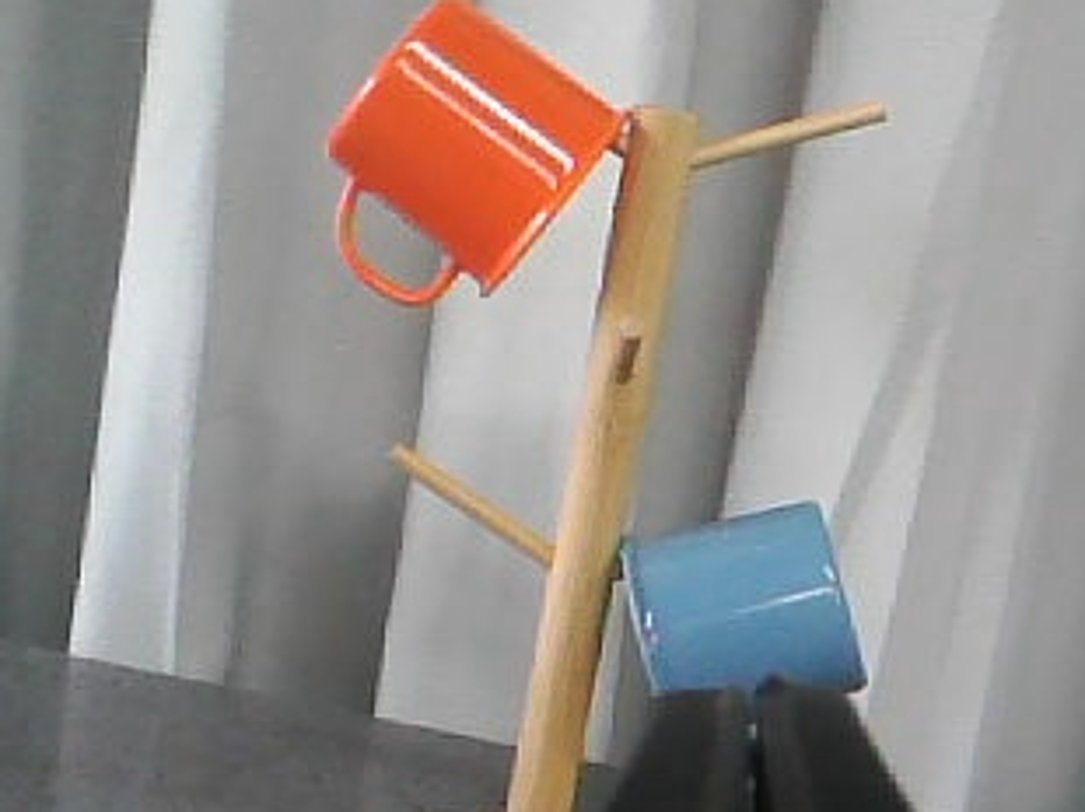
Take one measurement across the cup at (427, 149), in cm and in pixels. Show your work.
Physical span ≈ 6.7 cm
Endpoints: (358, 98), (541, 233)
Apparent span = √((541 - 358)² + (233 - 98)²) = 227 px
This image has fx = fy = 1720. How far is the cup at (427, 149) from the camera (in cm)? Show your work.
Distance from the camera = focal length × physical span / apparent span = 1720 × 6.7 / 227 = 50.8 cm
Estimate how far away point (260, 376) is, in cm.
72.8
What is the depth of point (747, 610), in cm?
54.8
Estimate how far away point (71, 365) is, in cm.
76.4
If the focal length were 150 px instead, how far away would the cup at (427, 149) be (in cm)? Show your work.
Distance from the camera = focal length × physical span / apparent span = 150 × 6.7 / 227 = 4.4 cm
